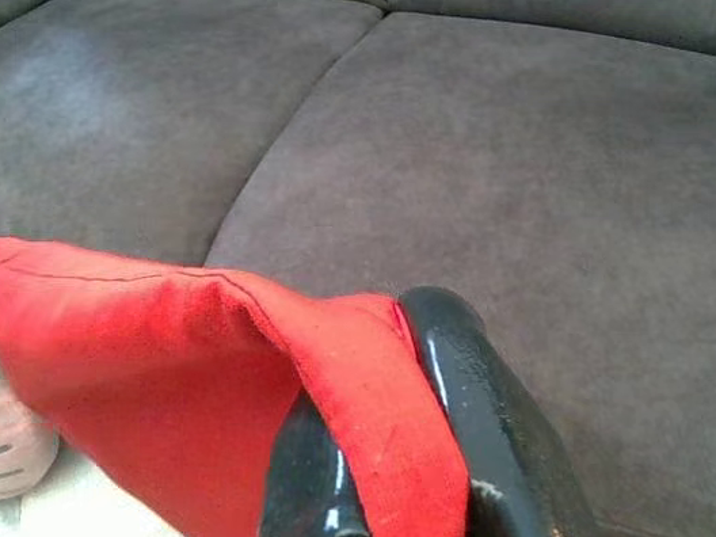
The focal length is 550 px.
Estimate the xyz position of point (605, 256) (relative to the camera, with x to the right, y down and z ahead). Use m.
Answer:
(0.179, -0.008, 0.396)

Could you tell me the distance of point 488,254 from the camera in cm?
40.7

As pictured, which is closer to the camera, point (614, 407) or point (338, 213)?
point (614, 407)

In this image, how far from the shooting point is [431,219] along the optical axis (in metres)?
0.430

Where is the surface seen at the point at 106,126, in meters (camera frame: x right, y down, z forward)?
(-0.250, -0.141, 0.540)

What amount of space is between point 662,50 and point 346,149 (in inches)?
14.42

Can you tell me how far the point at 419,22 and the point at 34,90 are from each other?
444 millimetres

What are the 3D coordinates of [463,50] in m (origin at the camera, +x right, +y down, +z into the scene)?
(0.112, -0.234, 0.586)

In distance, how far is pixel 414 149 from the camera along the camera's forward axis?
0.480 m

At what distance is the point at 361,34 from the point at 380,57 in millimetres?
86

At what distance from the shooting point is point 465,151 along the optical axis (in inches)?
18.51

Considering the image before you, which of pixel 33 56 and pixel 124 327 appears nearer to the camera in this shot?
pixel 124 327

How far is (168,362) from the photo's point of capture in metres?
0.090

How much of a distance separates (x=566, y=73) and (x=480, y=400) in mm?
559

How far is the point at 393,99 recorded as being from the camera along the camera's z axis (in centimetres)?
53.3

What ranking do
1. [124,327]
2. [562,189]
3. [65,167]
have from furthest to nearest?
1. [65,167]
2. [562,189]
3. [124,327]

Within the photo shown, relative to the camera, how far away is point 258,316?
0.068m

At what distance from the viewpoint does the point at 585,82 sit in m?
0.531

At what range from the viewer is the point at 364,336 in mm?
65

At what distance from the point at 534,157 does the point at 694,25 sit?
283 millimetres

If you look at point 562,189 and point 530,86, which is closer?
point 562,189

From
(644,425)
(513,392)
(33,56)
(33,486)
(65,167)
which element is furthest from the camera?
(33,486)

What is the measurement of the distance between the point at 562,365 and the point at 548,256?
0.267 feet
